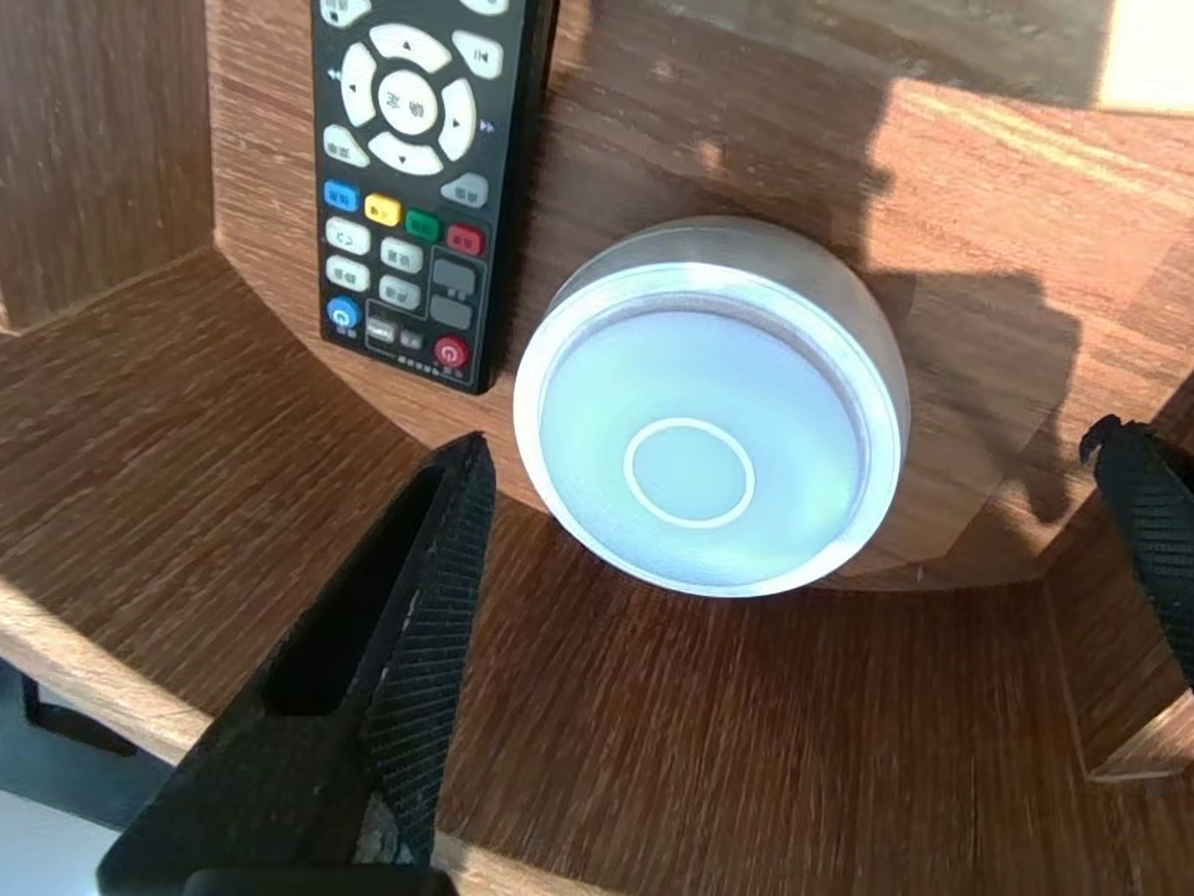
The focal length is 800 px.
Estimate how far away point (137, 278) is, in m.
0.212
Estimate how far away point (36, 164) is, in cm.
17.3
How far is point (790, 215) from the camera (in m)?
0.191
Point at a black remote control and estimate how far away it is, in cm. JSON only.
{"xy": [425, 66], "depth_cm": 17.9}
